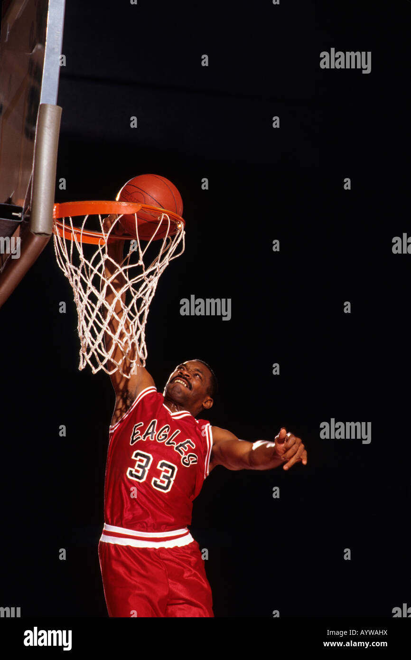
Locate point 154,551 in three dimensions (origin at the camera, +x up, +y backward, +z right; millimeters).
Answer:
(-1170, -3453, -272)

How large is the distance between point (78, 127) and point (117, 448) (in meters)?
2.46

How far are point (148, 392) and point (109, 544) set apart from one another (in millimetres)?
865

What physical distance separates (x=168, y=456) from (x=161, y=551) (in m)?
0.51

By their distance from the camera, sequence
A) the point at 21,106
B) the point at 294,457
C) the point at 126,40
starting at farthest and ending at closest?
the point at 126,40 → the point at 294,457 → the point at 21,106

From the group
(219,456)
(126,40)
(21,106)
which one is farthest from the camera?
(126,40)

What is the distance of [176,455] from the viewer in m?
3.72

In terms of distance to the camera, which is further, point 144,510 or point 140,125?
point 140,125

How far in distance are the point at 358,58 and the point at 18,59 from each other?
3793 millimetres

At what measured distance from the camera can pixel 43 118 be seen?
178 cm

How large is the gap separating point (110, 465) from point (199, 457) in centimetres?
52

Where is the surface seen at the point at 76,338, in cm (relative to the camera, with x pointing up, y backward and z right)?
(-6, -475, -94)

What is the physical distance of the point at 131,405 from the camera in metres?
3.80

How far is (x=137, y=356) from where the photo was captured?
355 centimetres

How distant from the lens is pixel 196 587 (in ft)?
11.4

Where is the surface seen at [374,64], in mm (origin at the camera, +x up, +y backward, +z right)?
(2185, -5387, 1388)

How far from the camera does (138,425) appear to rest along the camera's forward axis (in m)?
3.72

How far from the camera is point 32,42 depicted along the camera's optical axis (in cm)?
212

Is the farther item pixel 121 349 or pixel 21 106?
pixel 121 349

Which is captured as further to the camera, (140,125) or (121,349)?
(140,125)

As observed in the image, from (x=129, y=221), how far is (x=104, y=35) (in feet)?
7.53

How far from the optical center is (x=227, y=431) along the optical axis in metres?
3.97

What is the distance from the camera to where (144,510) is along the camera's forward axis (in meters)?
3.54
